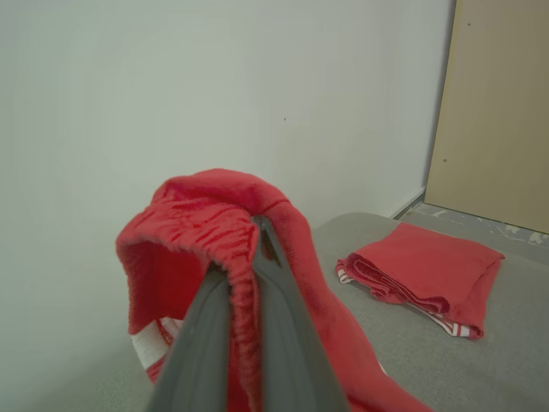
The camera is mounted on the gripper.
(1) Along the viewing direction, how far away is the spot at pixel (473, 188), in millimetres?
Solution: 1317 mm
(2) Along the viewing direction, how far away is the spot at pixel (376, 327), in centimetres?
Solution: 35.3 cm
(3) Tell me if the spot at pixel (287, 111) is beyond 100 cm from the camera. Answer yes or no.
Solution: No
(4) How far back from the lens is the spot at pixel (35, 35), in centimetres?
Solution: 30.2 cm
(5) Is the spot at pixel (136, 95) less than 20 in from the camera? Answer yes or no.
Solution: Yes
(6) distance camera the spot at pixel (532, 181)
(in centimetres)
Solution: 118.8 cm
